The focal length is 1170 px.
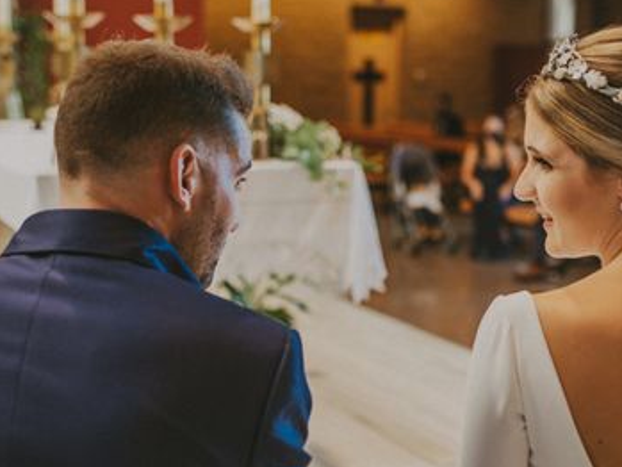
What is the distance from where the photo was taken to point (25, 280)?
52.3 inches

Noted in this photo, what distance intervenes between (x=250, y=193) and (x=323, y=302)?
4.04m

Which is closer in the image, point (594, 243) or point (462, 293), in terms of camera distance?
point (594, 243)

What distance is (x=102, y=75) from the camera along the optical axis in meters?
1.49

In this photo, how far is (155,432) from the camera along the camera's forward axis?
4.11 feet

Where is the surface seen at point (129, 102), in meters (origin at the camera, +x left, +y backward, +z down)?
(0.23, -1.47, -0.16)

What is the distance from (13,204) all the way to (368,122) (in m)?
16.2

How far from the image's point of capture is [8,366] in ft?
4.17

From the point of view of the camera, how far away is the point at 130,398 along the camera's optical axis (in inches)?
49.3

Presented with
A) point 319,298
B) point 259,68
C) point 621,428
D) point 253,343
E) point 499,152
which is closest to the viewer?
point 253,343

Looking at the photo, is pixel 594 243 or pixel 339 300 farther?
pixel 339 300

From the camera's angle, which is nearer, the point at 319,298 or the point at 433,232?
the point at 319,298

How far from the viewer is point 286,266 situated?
4.23m

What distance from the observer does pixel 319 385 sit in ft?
19.2

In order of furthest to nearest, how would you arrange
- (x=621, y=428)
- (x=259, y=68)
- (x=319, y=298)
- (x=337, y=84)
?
(x=337, y=84) → (x=319, y=298) → (x=259, y=68) → (x=621, y=428)

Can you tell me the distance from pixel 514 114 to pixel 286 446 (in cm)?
959

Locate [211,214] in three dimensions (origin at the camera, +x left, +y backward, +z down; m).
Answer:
(0.13, -1.54, -0.02)

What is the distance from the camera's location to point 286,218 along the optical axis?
4.21m

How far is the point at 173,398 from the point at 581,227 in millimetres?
707

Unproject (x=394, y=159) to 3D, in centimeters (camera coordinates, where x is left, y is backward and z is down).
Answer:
(-79, -1099, -70)

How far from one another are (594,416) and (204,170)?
1.99 ft

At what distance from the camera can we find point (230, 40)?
61.3 ft

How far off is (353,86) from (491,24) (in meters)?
2.71
